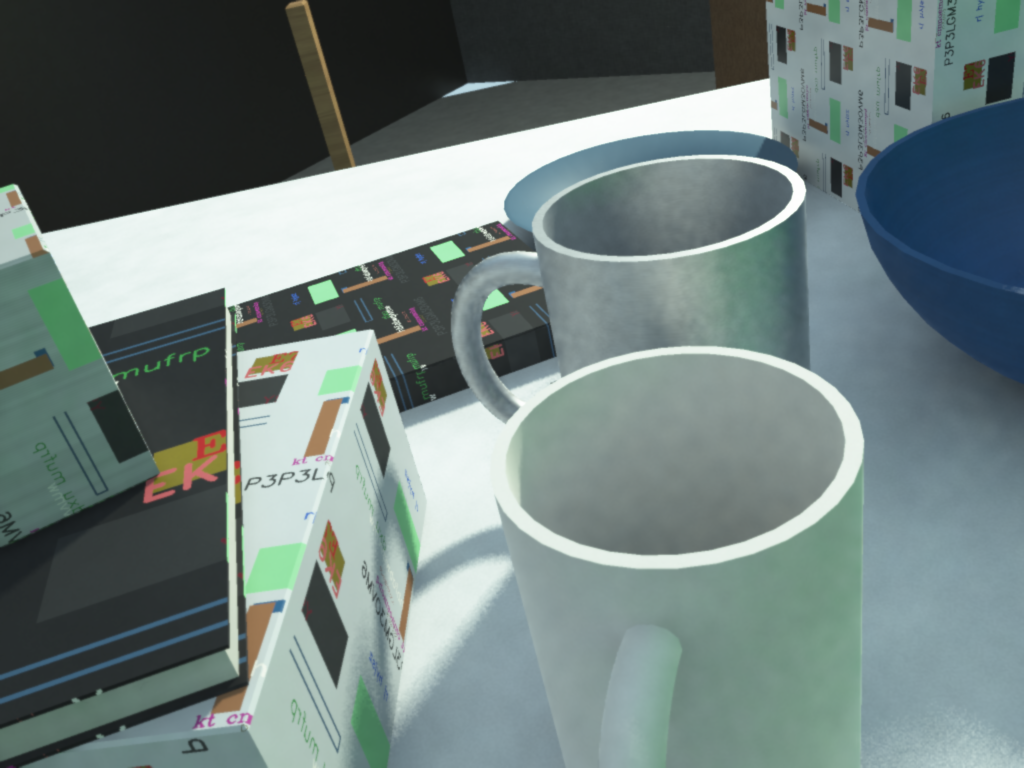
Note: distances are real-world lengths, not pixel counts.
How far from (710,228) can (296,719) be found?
193 millimetres

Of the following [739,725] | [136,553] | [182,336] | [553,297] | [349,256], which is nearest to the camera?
[739,725]

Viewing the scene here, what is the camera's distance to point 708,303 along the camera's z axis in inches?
8.87

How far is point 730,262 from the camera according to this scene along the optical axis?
221 millimetres

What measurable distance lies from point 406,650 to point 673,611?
0.14 meters

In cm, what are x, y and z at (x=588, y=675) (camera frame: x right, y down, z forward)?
(1.4, 5.3, 16.3)

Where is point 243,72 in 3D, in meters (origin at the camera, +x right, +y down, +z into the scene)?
(-1.108, -1.285, 3.676)

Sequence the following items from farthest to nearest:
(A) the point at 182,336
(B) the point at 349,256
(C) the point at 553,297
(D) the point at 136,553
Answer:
(B) the point at 349,256, (A) the point at 182,336, (C) the point at 553,297, (D) the point at 136,553

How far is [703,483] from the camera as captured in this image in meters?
0.21

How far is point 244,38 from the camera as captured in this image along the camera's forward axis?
365.6 cm

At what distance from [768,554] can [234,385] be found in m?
0.18

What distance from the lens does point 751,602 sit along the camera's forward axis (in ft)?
0.47

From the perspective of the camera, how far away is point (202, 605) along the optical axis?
0.17m

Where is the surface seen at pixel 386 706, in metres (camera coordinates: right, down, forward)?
(-0.033, 0.085, 0.234)

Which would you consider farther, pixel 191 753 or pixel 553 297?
pixel 553 297

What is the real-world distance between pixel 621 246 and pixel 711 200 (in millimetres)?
32

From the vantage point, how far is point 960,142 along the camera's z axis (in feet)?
1.19

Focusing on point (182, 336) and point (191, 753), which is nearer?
point (191, 753)

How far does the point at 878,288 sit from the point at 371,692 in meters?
0.28

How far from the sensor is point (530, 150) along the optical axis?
0.65 meters

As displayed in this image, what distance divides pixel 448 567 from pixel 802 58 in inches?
13.33

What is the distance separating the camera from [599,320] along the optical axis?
237 millimetres
